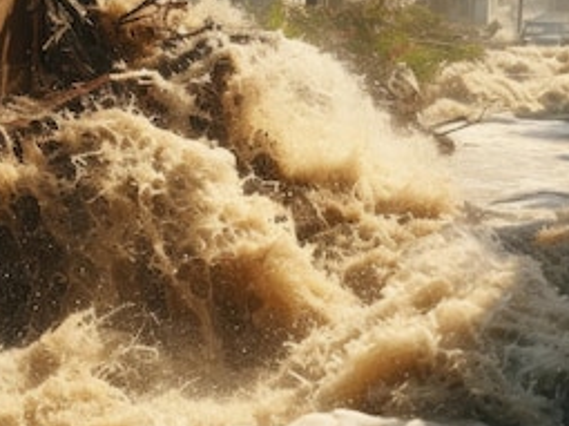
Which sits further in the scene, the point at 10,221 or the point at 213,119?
the point at 213,119

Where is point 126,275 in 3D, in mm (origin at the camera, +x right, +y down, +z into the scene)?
(-1128, 445, 11825)

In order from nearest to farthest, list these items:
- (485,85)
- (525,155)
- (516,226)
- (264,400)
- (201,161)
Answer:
(264,400) → (201,161) → (516,226) → (525,155) → (485,85)

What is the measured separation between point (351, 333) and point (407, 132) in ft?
32.5

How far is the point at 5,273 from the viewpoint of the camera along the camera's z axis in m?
11.6

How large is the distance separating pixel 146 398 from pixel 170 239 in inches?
80.8

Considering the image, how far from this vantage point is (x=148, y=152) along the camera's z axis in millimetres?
12464

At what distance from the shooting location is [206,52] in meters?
14.2

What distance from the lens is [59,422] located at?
938 centimetres

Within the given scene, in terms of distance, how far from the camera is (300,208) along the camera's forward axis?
44.7 feet

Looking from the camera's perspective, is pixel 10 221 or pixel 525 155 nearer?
pixel 10 221

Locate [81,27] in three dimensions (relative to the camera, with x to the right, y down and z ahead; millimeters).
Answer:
(-1698, -1550, 13888)

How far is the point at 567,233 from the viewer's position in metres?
14.3

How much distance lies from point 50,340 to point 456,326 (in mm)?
2639

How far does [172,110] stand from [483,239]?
277cm

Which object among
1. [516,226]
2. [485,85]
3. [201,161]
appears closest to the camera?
[201,161]

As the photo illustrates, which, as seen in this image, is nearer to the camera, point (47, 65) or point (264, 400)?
point (264, 400)

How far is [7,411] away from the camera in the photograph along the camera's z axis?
9.45m

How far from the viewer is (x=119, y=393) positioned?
999 cm

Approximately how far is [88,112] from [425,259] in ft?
9.33

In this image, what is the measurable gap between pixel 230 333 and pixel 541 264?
9.52ft

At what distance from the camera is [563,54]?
44853 millimetres

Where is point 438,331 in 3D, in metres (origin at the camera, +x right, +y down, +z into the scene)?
(1.00, 0.77, 10.75)
